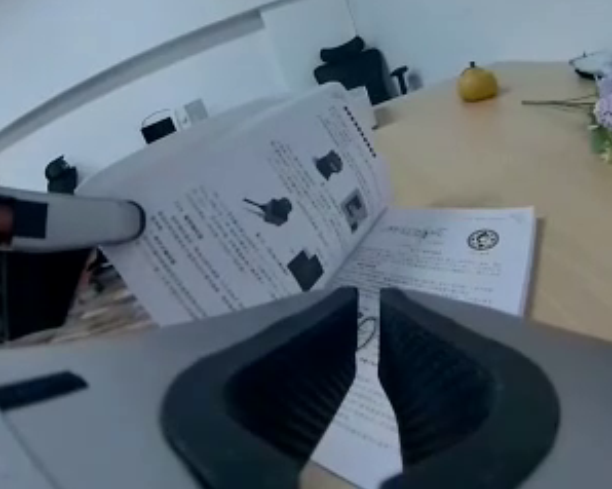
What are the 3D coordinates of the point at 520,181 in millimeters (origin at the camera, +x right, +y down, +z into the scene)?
(251, -60, 307)

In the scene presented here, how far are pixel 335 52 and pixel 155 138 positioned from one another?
1441 millimetres

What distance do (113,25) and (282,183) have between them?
2.659 meters

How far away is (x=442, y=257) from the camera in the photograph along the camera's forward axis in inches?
10.21

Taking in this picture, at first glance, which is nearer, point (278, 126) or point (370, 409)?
point (370, 409)

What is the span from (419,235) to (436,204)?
3.01 inches

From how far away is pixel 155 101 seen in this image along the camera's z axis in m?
2.248

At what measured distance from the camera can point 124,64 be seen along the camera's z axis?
2076 mm

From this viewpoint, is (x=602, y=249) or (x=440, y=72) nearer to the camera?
(x=602, y=249)

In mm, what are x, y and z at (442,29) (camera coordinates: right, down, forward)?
(591, -927, 1045)

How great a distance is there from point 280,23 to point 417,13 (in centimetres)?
124.0

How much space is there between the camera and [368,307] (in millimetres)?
256

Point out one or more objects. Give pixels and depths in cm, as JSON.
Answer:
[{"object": "lifted page", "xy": [251, 202], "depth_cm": 24.6}]

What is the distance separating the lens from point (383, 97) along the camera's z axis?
6.421 feet

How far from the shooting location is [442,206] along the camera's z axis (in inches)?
13.43

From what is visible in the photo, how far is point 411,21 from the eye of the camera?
1.246m

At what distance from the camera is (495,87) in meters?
0.547

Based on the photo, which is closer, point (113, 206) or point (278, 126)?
point (113, 206)
